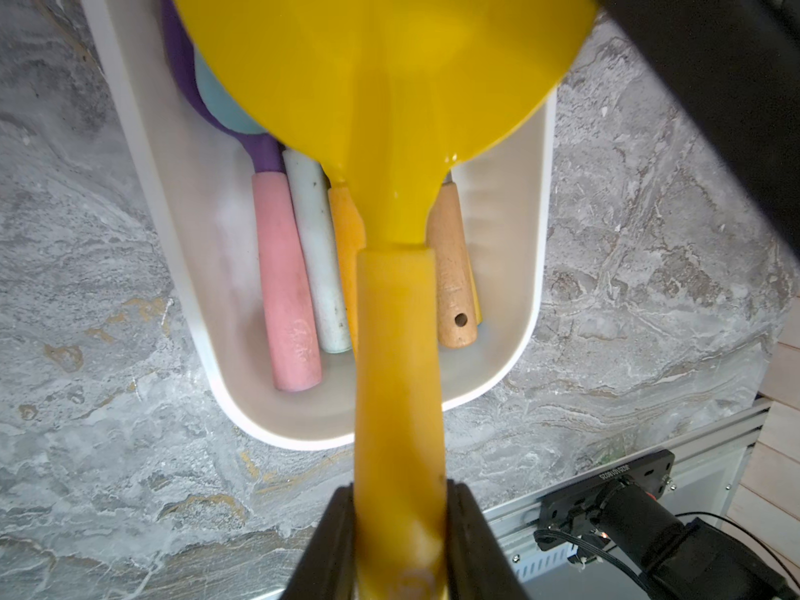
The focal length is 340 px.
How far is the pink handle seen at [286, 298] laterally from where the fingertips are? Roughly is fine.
5 centimeters left

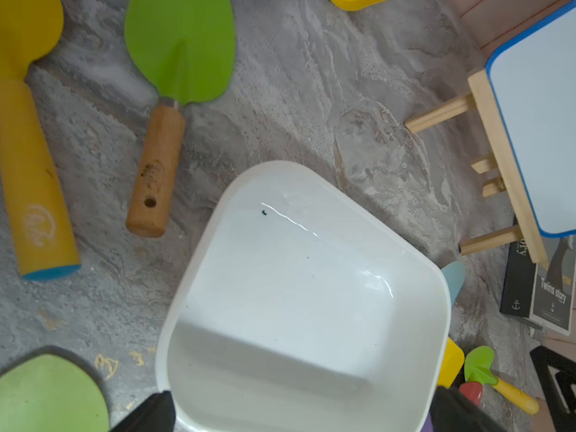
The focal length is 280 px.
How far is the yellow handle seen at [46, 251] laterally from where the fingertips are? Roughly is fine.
13 centimeters left

